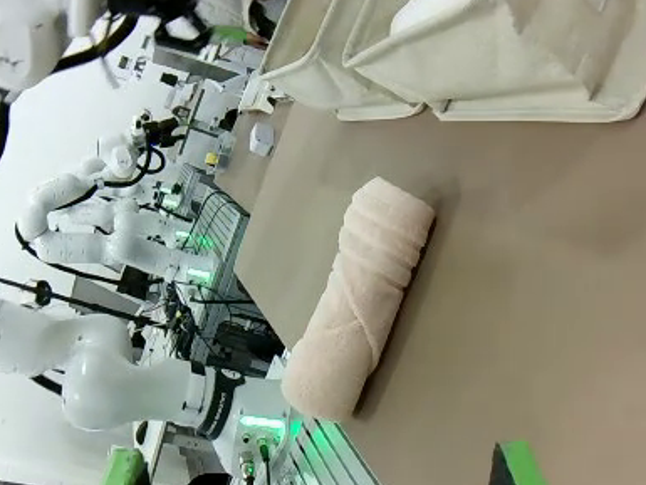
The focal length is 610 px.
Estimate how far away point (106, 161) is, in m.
1.96
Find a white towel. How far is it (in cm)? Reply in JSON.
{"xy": [385, 222], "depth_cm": 50.9}
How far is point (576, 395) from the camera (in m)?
0.33
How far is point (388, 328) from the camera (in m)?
0.54
